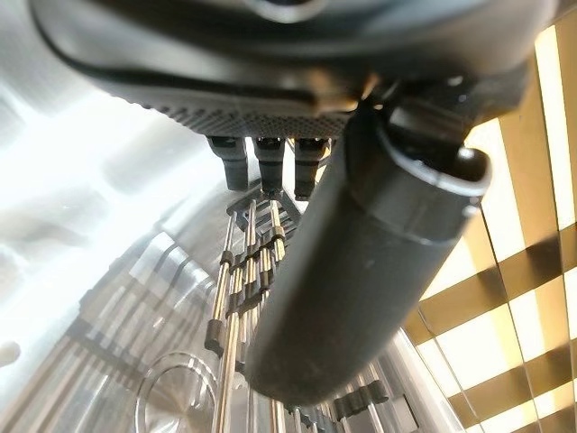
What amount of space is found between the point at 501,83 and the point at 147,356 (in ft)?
1.23

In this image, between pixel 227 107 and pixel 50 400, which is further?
pixel 50 400

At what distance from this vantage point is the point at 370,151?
0.172 ft

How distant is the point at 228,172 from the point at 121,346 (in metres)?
0.27

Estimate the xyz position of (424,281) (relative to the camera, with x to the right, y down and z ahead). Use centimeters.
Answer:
(2.7, 1.2, 6.1)

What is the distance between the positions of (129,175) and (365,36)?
0.41 metres

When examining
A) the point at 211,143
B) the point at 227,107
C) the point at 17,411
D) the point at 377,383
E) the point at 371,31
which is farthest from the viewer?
the point at 377,383

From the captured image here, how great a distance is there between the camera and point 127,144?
0.35 metres

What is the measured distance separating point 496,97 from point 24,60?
45.5 cm

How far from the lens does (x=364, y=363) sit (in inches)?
2.60

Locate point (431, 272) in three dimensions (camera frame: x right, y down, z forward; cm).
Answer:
(2.9, 1.0, 6.0)

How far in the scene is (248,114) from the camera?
6.8 centimetres

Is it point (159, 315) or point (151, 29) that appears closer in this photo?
point (151, 29)

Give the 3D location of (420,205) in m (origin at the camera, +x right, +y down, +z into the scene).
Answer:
(0.023, -0.004, 0.052)

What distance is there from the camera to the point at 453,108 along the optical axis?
0.05 metres

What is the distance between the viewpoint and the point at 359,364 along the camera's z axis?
0.07 meters

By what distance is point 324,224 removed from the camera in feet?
0.18

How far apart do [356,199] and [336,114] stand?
25mm

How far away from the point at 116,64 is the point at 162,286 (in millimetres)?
372

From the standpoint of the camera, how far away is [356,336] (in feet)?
0.20

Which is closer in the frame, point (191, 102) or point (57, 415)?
point (191, 102)

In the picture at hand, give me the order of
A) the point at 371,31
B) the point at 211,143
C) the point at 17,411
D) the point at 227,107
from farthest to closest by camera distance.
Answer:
the point at 17,411 → the point at 211,143 → the point at 227,107 → the point at 371,31

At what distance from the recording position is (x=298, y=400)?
7.3cm
